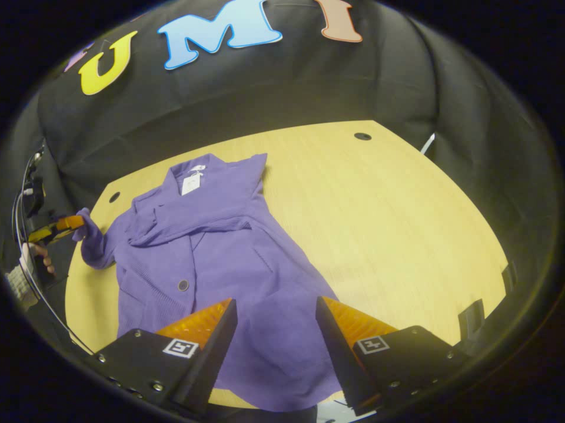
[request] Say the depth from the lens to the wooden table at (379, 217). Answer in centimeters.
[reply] approx. 29.5 centimeters
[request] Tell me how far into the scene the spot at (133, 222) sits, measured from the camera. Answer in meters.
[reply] approx. 0.330 meters
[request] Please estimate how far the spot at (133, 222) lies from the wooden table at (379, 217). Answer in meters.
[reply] approx. 0.507 meters
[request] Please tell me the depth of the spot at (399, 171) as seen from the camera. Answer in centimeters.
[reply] approx. 37.9 centimeters
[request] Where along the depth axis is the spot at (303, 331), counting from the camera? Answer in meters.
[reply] approx. 0.178 meters
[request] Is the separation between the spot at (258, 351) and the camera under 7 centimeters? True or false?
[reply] false
